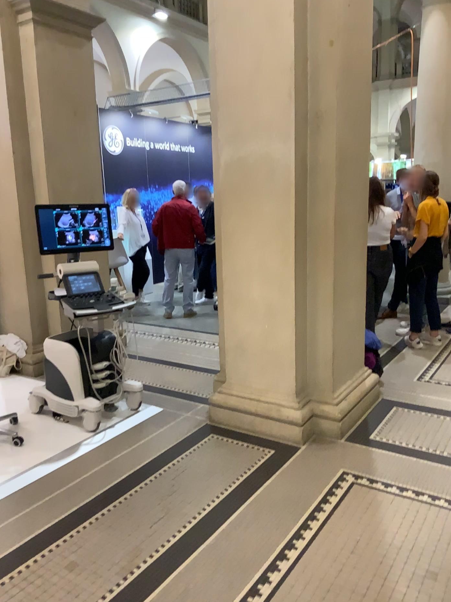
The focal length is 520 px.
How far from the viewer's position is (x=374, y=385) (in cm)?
385

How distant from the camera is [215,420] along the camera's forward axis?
3604 millimetres

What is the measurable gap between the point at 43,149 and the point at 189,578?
3629mm

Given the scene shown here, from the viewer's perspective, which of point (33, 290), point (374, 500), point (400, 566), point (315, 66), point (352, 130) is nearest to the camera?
point (400, 566)

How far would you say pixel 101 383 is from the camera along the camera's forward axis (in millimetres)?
3694

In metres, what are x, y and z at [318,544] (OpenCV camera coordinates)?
(0.41, 1.09, 2.31)

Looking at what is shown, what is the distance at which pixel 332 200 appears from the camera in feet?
10.8

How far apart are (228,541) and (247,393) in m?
1.23

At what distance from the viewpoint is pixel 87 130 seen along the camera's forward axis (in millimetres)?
4936

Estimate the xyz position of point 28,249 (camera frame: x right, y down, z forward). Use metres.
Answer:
(-1.69, -0.44, 4.47)

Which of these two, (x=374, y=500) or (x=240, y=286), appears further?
(x=240, y=286)

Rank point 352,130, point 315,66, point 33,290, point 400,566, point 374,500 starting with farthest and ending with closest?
point 33,290
point 352,130
point 315,66
point 374,500
point 400,566

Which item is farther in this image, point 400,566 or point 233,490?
point 233,490

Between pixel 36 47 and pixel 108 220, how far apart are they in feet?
5.82

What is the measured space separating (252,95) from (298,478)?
2245mm

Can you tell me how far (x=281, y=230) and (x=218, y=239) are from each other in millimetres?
453

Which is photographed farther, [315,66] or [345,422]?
[345,422]

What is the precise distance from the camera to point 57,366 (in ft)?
11.8

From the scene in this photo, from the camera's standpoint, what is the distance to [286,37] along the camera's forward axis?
2.94m

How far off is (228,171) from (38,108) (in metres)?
2.09

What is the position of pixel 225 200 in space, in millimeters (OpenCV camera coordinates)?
(2, -644, 3336)

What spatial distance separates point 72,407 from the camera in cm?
350

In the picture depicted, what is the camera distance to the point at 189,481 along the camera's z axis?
2.88 meters
